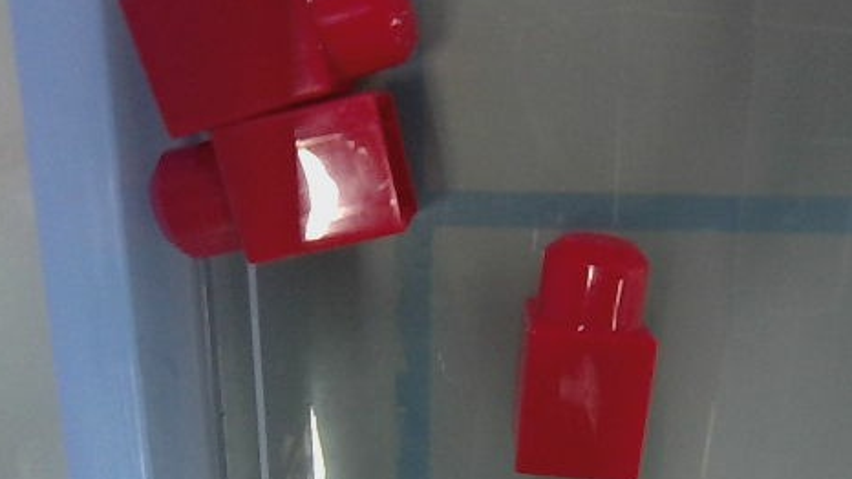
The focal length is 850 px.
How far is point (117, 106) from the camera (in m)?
0.19
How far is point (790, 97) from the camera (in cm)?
21.3
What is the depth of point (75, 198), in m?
0.20
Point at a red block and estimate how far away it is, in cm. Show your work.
Position in the image: (587, 364)
Opposite edges: (576, 478), (601, 237)
Size in pixels = sqrt((601 - 576)^2 + (478 - 237)^2) = 242 px
Physical size ≈ 5.7 cm
Depth = focal length * physical size / size in pixels = 850 * 5.7 / 242 = 20.0 cm
